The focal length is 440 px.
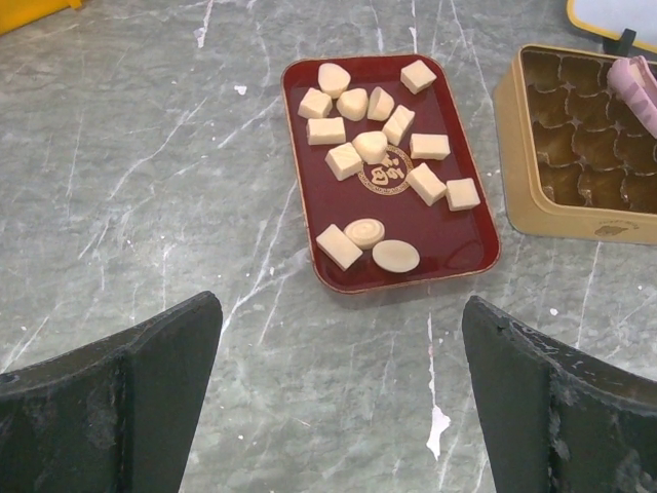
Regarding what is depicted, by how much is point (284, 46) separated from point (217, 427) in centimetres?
36.9

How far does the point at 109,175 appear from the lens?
39.7cm

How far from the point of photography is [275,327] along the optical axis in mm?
362

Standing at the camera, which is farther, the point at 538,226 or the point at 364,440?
the point at 538,226

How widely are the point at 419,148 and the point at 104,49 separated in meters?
0.320

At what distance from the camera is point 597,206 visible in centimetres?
38.4

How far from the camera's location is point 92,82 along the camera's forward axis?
42.8cm

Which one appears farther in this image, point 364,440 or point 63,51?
point 63,51

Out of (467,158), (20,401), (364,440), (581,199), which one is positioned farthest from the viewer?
(467,158)

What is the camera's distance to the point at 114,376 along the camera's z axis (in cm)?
8.7

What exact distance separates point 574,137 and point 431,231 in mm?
161

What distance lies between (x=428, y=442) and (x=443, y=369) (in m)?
0.058

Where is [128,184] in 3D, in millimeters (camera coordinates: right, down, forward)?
(-172, -54, 395)

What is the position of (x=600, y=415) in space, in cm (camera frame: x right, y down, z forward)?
(4.0, 2.5, 6.2)

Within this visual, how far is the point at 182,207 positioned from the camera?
0.392 metres

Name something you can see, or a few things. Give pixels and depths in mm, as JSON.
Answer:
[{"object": "chocolate", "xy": [376, 155], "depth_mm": 414}, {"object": "gold tin", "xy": [581, 220], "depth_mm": 378}, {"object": "table", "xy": [79, 206], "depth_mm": 384}, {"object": "red tray", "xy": [459, 270], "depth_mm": 389}]

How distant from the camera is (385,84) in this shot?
455 millimetres

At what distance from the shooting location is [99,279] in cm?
36.4
